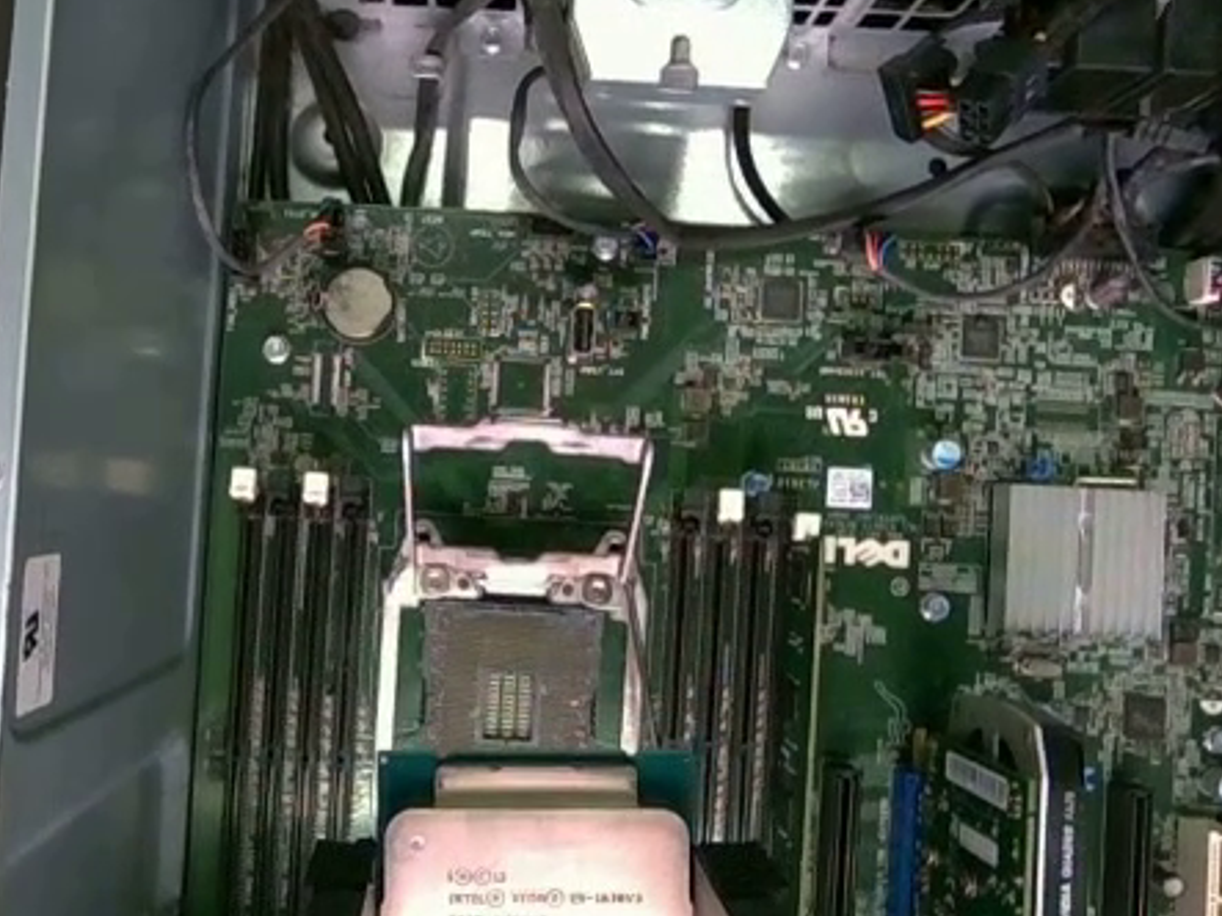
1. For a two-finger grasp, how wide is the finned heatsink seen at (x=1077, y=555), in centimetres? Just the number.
4.6
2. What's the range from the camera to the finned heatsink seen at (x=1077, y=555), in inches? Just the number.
11.9
